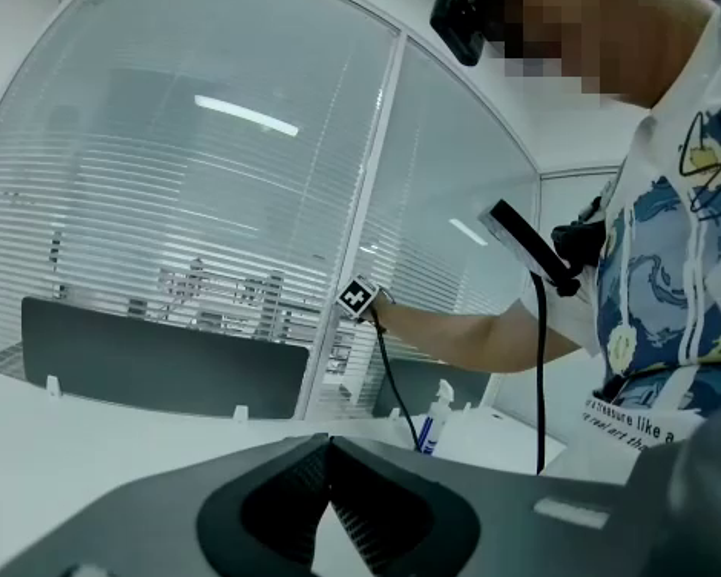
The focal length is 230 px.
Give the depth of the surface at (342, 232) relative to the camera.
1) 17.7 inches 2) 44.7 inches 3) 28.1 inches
3) 28.1 inches

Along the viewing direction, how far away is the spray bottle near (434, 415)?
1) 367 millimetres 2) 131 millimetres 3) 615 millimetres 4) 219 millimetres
3) 615 millimetres

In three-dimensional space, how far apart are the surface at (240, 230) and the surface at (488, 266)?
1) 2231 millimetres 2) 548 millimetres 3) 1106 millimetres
3) 1106 millimetres

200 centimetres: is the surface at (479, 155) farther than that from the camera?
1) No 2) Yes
1) No

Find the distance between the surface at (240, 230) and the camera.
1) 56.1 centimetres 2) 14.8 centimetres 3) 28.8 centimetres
1) 56.1 centimetres

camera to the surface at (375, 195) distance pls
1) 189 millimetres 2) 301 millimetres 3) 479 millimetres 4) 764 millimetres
4) 764 millimetres

